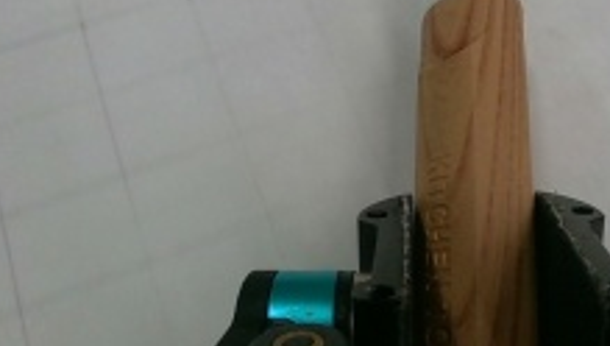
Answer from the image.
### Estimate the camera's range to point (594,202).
Roughly 112 mm from the viewpoint.

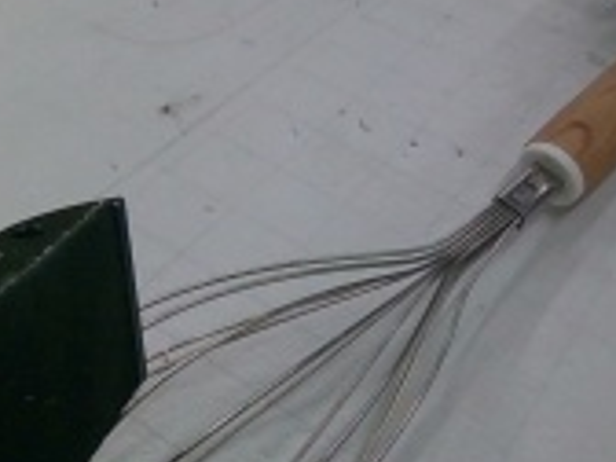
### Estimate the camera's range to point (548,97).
Roughly 254 mm from the viewpoint.

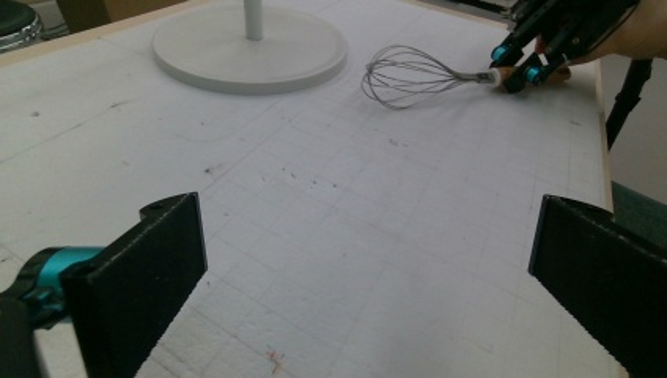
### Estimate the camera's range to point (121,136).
Roughly 255 mm from the viewpoint.

